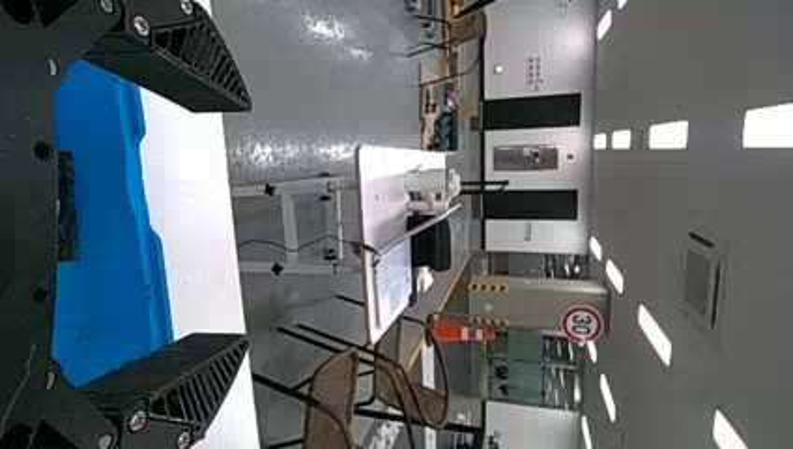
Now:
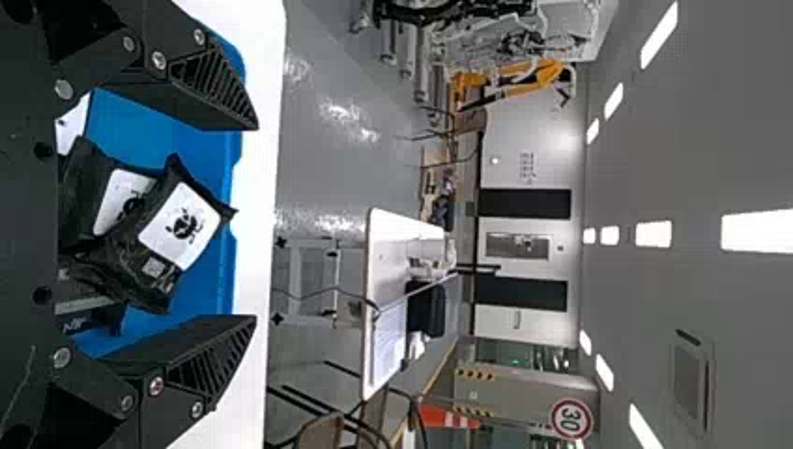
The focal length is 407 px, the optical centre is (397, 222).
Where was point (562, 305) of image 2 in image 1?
[572, 214]
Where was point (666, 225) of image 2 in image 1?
[682, 125]
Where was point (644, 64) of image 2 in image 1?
out of view
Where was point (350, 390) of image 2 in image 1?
[366, 318]
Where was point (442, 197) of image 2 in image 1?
[444, 115]
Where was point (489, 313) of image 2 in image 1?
[499, 227]
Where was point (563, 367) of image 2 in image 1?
[574, 273]
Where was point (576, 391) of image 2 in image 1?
[587, 296]
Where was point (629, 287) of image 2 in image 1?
[641, 192]
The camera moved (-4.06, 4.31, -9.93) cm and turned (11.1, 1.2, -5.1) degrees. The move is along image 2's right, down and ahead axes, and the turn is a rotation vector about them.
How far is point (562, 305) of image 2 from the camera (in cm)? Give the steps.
Match in image 1: (572, 214)
Lens distortion: small
Corrected for the turn = (572, 214) rotated by (-11.1, -1.2, 5.1) degrees = (562, 309)
Disparity in y = 309 - 305 = 4 px, too small to triangulate
Depth: about 831.5 cm
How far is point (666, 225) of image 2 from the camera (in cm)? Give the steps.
Match in image 1: (682, 125)
Lens distortion: small
Corrected for the turn = (682, 125) rotated by (-11.1, -1.2, 5.1) degrees = (668, 231)
Disparity in y = 231 - 225 = 6 px, too small to triangulate
Depth: about 434.9 cm
